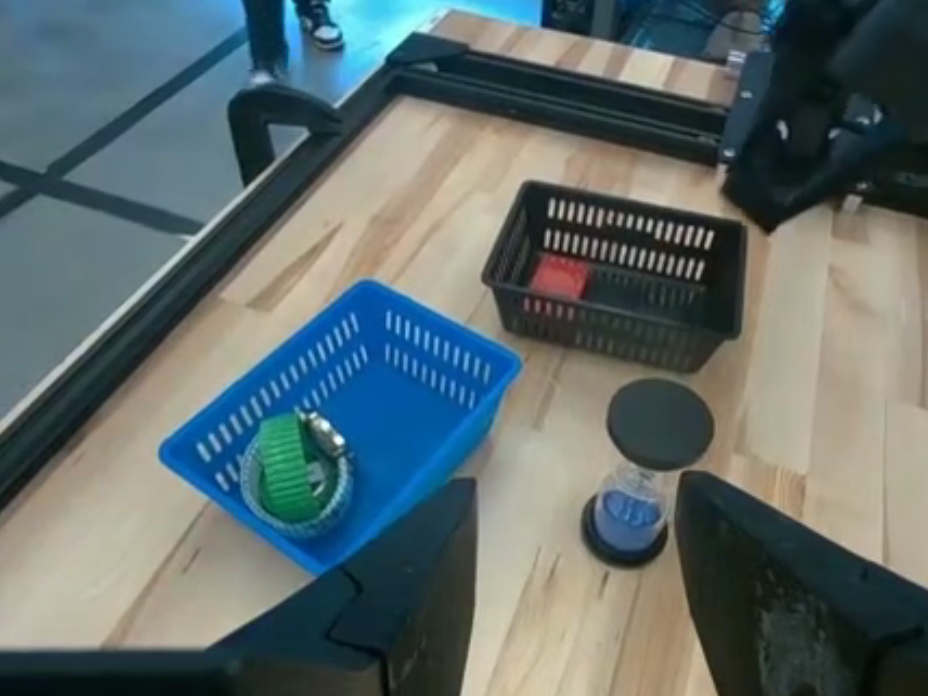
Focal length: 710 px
I'd like the distance from the camera to the blue basket at x=382, y=365. Report lengths in inches. Digits only. -> 17.1
I'd like the distance from the camera to the black round cap at x=658, y=413. Report lengths in inches. Digits only. -> 12.0
I'd like the distance from the camera to the black basket at x=649, y=256. Report lengths in inches. Digits only. -> 19.5
How about the black round cap at x=658, y=413, does it exceed 3 inches across? Answer yes or no. -> No.
